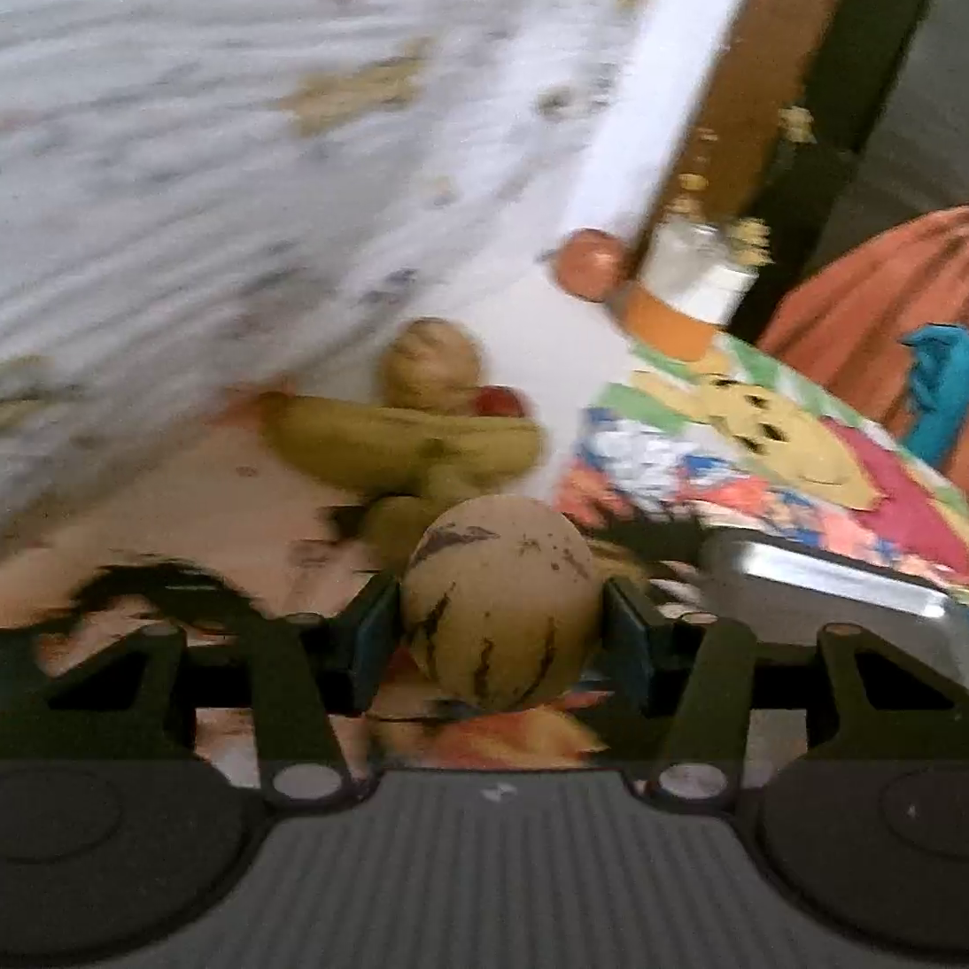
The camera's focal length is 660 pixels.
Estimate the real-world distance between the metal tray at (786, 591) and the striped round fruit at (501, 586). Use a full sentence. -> From the metal tray at (786, 591) to the striped round fruit at (501, 586) it is 9.6 inches.
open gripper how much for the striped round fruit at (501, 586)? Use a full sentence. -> The striped round fruit at (501, 586) has a width of 1.8 inches.
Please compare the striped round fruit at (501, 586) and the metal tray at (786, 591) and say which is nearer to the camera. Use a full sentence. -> Looking at the striped round fruit at (501, 586) and the metal tray at (786, 591), what sits nearer the lens is the striped round fruit.
